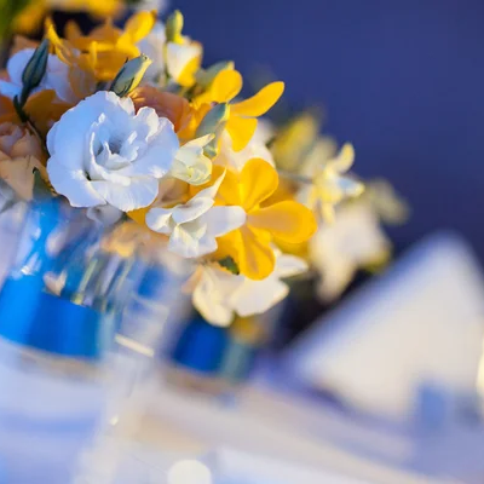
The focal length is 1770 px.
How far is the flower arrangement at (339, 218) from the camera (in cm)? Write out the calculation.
Edges: (293, 118), (347, 285)
Actual span: about 13.4 cm
Span in pixels = sqrt((347 - 293)^2 + (285 - 118)^2) = 176 px
Distance from the camera = focal length * actual span / span in pixels = 1770 * 13.4 / 176 = 134.8 cm
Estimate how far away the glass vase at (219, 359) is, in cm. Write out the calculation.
Edges: (168, 352), (256, 352)
Actual span: about 6.8 cm
Span in pixels = 256 - 168 = 88 px
Distance from the camera = focal length * actual span / span in pixels = 1770 * 6.8 / 88 = 136.8 cm
